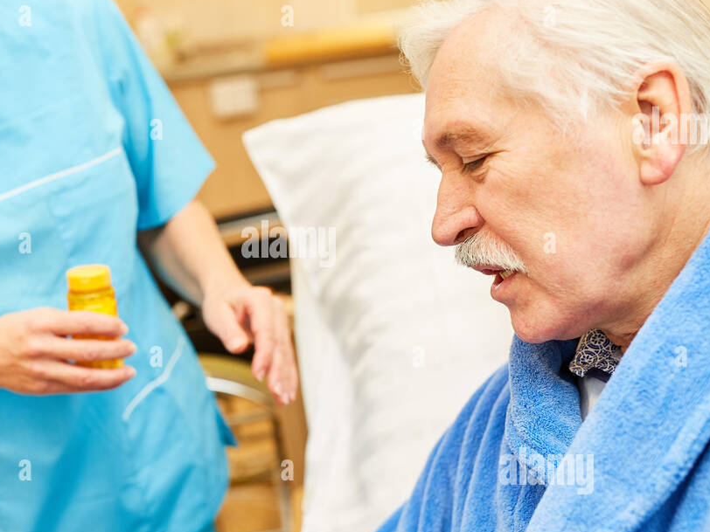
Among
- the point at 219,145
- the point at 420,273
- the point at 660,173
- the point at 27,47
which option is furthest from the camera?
the point at 219,145

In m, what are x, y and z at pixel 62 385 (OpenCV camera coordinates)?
(-0.29, 0.12, 0.95)

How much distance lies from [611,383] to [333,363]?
0.83 metres

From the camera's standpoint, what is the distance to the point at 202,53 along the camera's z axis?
4.47 metres

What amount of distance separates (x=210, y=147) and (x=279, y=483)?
2.02 m

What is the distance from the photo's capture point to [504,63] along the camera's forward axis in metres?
0.76

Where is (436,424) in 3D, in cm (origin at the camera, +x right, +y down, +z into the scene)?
(10, 20, 125)

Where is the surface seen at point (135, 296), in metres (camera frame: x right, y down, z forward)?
(-0.27, 0.04, 1.17)

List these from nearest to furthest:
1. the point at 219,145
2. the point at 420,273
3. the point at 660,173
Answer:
the point at 660,173
the point at 420,273
the point at 219,145

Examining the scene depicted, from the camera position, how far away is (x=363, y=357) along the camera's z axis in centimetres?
139

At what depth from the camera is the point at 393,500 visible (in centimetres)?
124

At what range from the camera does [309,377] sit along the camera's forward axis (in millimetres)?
1513

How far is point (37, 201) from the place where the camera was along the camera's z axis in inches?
41.9

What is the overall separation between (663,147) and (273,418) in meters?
1.44

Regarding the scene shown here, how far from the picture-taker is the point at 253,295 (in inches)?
45.0

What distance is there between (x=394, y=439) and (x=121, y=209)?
0.46 m

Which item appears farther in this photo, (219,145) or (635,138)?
(219,145)

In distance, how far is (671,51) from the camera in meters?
0.75

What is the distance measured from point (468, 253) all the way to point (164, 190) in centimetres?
55

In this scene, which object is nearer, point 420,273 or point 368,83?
point 420,273

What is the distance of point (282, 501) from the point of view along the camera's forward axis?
2206 millimetres

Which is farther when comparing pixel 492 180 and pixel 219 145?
pixel 219 145

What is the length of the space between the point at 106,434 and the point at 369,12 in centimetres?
361
